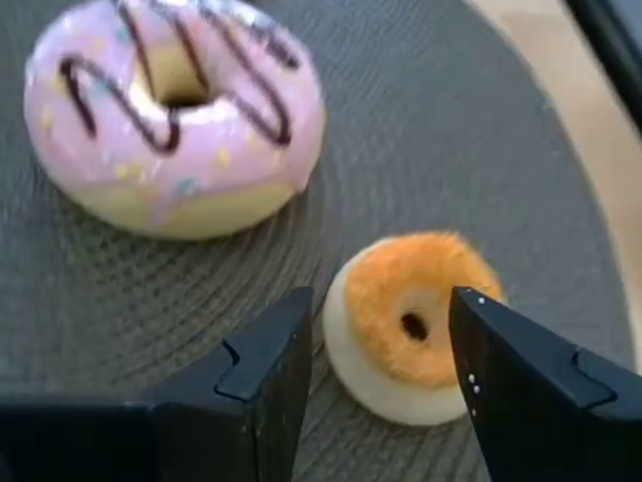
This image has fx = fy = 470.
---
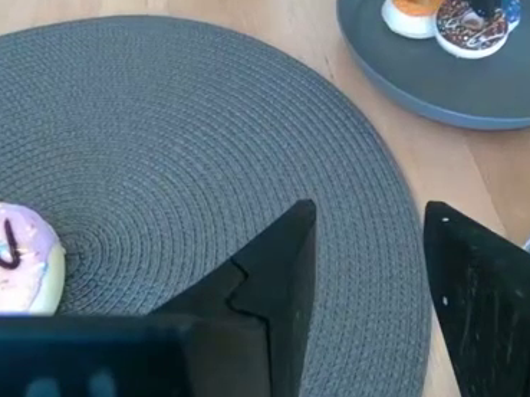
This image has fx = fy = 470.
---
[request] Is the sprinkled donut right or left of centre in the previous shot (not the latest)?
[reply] Left.
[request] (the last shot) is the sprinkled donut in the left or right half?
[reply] Right.
